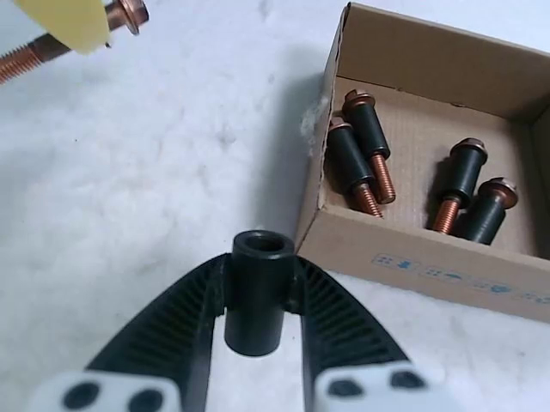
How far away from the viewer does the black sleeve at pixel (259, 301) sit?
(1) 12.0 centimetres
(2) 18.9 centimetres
1
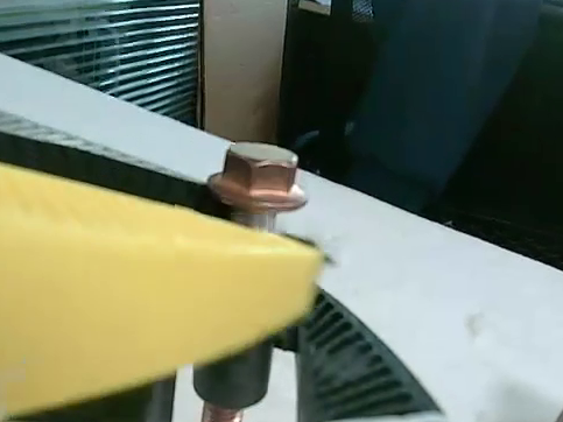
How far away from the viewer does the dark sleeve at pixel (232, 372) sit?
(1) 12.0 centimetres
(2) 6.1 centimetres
1
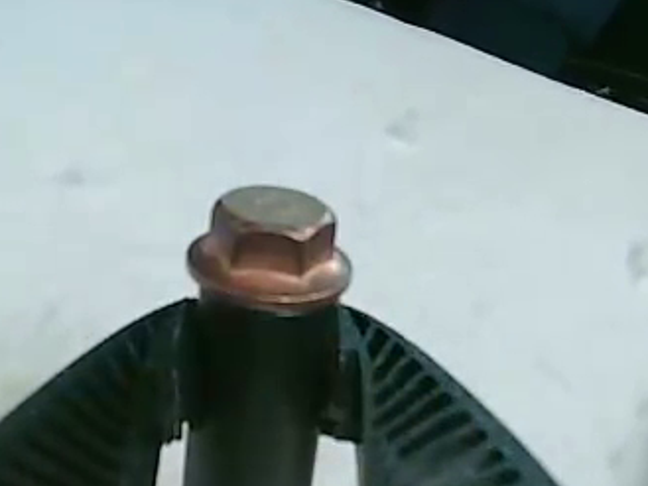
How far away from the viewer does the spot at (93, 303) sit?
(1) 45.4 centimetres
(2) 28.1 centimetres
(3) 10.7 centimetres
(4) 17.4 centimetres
2
